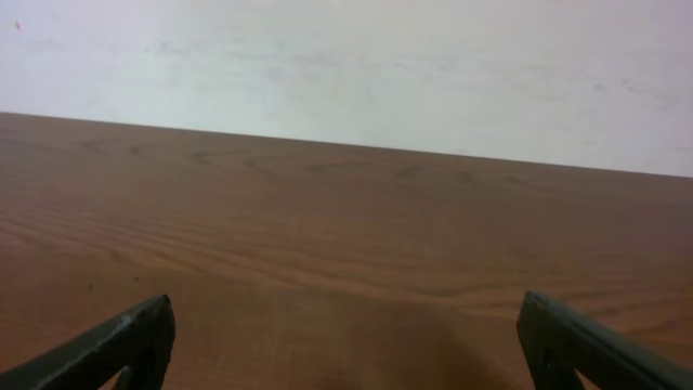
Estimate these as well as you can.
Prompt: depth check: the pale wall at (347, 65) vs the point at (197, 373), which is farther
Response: It would be the pale wall at (347, 65).

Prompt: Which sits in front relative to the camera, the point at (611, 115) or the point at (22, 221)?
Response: Looks like the point at (22, 221).

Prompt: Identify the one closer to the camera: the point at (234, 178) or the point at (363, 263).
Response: Pretty sure it's the point at (363, 263).

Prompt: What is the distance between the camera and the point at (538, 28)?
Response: 0.474 m, roughly.

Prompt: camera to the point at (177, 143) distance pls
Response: Approximately 0.591 m.

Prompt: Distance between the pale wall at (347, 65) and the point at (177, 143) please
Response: Somewhere around 0.312 m.

